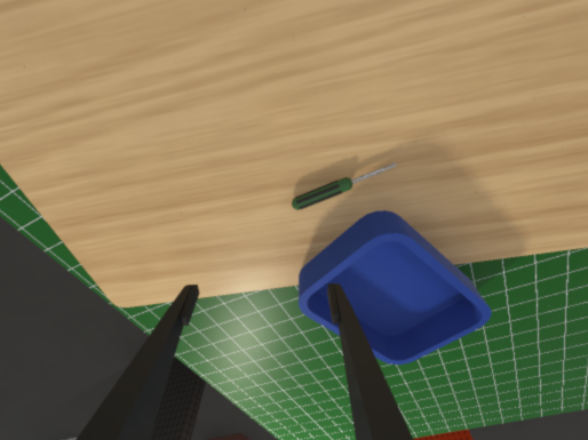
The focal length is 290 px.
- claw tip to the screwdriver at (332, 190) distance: 127 mm
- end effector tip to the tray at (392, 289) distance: 214 mm
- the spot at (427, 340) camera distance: 310 mm
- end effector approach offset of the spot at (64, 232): 138 mm
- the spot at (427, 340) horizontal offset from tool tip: right by 159 mm
